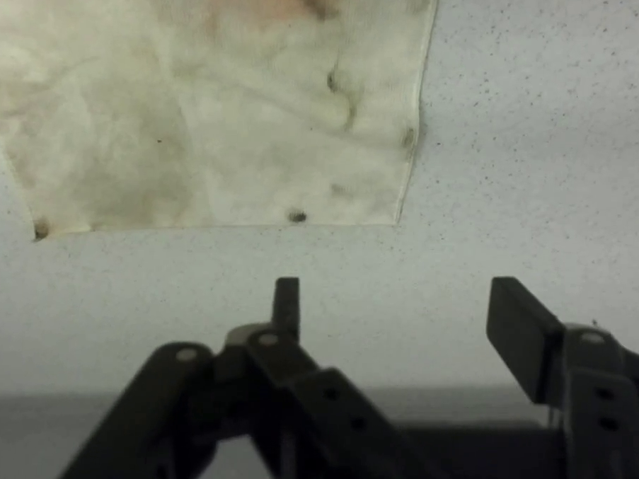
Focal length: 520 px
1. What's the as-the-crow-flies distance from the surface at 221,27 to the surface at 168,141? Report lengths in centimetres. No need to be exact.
Approximately 9 cm.
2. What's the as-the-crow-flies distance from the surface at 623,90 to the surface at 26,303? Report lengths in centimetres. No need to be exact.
Approximately 53 cm.
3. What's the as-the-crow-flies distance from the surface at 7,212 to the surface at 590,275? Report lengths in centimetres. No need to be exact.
Approximately 51 cm.
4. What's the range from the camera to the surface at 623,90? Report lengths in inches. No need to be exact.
Looks like 14 in.
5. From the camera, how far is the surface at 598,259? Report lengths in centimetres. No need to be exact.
I'd estimate 47 cm.
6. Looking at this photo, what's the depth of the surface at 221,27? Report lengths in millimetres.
Around 308 mm.
